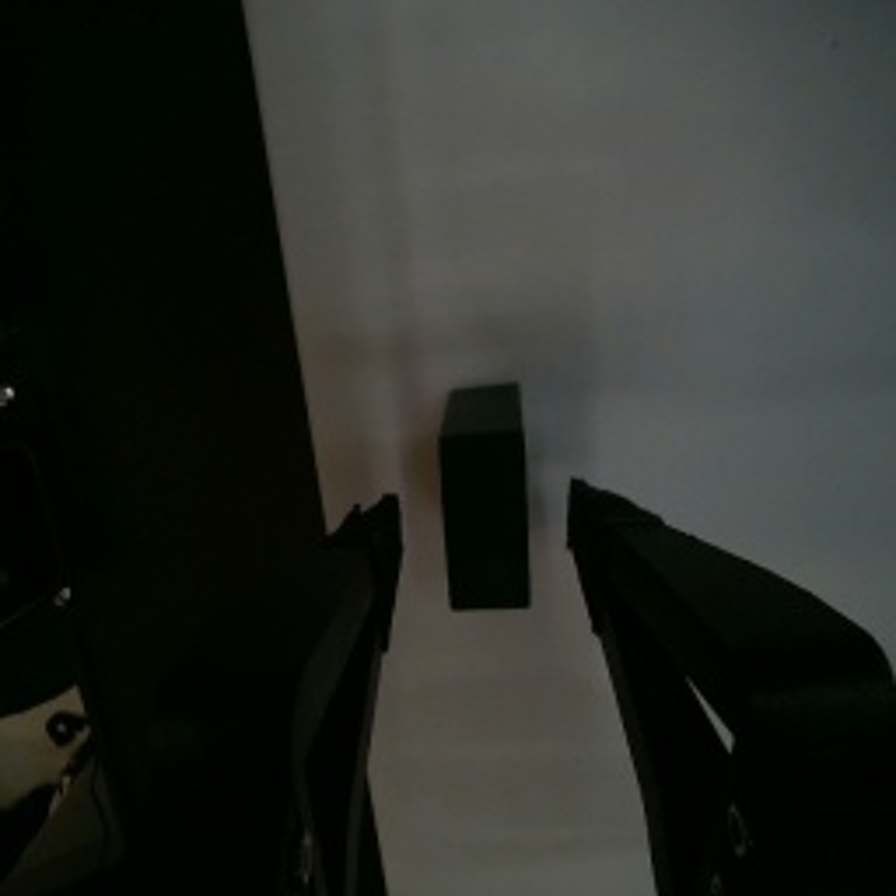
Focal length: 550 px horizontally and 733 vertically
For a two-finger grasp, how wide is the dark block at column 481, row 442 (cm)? roughly 2.1 cm
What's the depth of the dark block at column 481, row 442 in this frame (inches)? Looks like 5.2 in.
